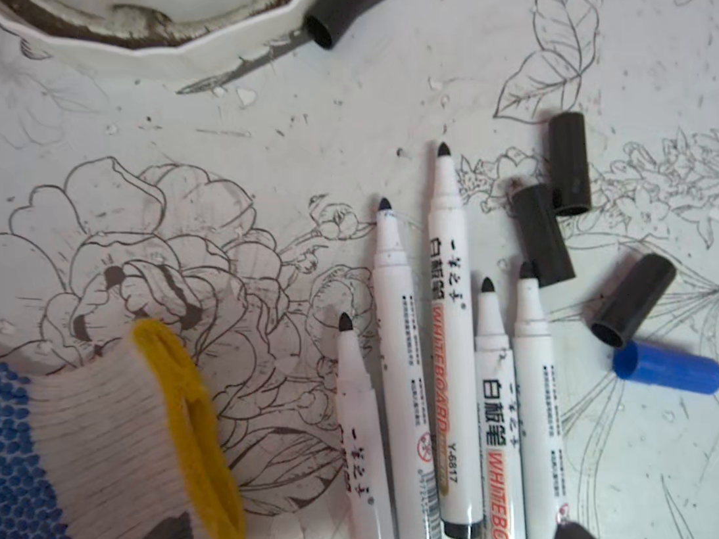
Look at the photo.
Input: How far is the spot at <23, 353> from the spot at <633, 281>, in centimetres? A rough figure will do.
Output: ~21 cm
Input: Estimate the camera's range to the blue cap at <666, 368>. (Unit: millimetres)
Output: ~153 mm
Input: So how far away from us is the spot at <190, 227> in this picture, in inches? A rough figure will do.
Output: ~6 in
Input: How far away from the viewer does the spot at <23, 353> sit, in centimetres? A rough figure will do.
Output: ~15 cm
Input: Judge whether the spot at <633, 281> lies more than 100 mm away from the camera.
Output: Yes
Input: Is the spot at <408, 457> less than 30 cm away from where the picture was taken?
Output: Yes
